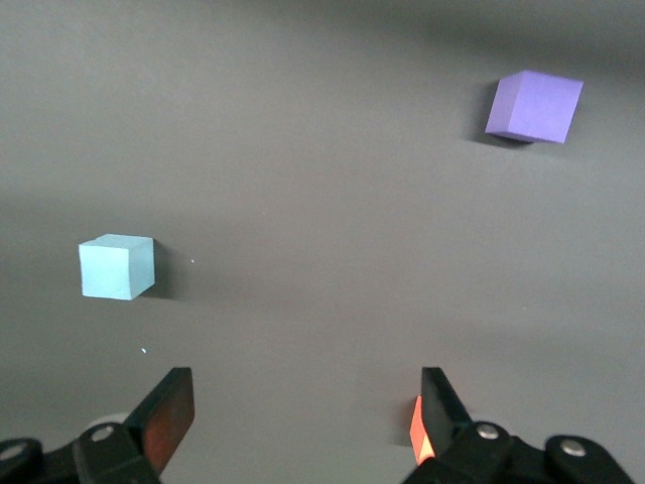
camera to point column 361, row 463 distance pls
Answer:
571 millimeters.
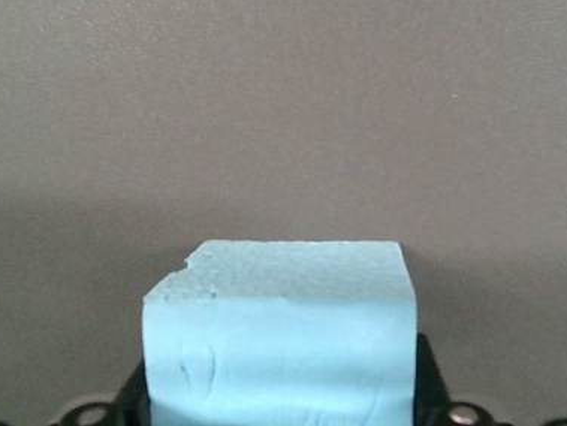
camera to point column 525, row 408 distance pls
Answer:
182 millimeters.
